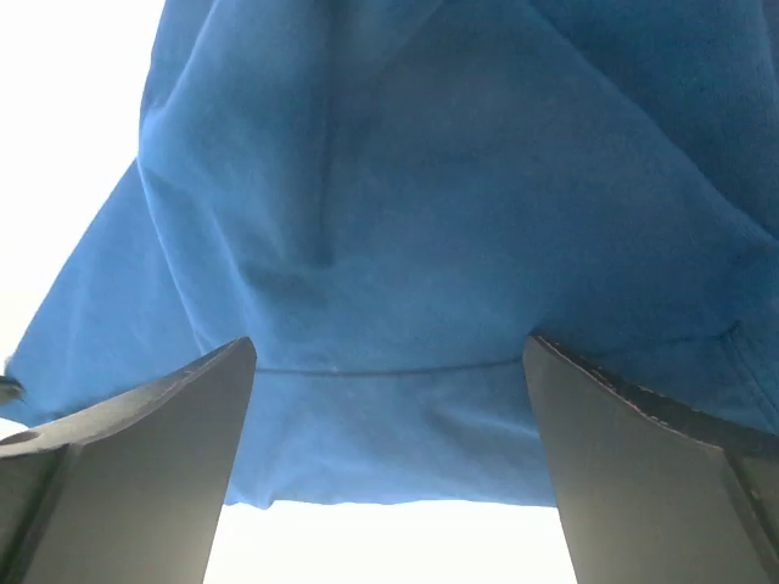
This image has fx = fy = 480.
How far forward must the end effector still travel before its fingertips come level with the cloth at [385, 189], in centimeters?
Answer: 3.4 centimeters
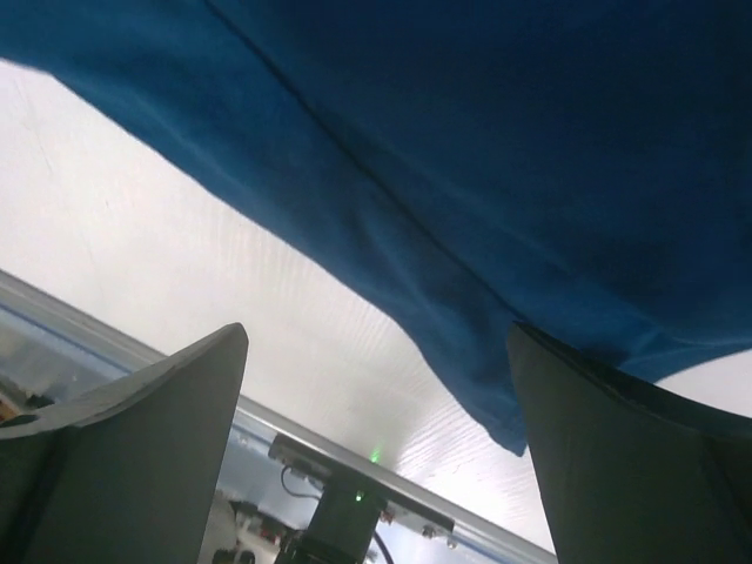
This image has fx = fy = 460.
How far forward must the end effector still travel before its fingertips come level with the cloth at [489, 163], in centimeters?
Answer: 1.9 centimeters
